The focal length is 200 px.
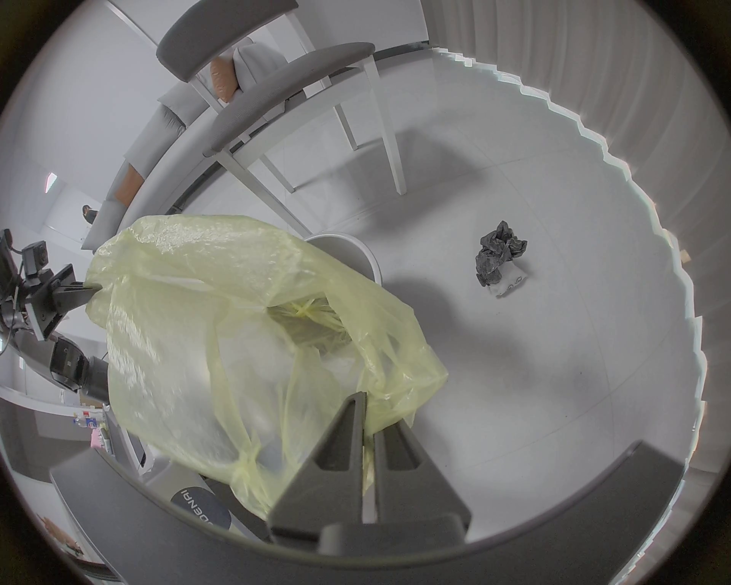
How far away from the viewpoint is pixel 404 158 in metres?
0.650

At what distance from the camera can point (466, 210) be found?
527mm

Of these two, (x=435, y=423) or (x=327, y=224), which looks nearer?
(x=435, y=423)

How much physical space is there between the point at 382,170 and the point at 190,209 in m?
1.587

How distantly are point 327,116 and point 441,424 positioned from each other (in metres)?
1.520

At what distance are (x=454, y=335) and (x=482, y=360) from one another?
90mm

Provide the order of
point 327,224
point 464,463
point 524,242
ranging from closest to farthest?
point 524,242 → point 464,463 → point 327,224

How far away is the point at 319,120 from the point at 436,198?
0.971 meters

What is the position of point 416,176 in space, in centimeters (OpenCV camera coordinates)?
(17.7, -40.0, 61.0)

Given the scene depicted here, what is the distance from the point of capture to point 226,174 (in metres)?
1.125

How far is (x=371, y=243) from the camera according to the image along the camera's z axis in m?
0.592

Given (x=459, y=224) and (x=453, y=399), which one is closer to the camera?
(x=453, y=399)

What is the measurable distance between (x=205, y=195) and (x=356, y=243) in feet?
5.317

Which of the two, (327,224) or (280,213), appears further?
(327,224)

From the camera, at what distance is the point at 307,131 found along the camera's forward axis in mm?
928

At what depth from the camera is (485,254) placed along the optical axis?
0.371 metres

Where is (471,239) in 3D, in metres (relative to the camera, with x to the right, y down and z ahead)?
(0.297, -0.149, 0.500)

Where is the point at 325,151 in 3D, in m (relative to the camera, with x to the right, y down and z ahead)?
(-0.190, -0.672, 0.806)

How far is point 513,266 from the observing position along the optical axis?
0.389 meters

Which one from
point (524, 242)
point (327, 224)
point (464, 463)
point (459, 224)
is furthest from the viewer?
point (327, 224)

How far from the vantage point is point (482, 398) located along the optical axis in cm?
39.2

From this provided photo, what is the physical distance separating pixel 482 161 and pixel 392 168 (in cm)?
35.3

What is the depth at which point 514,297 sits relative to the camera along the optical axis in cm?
42.8
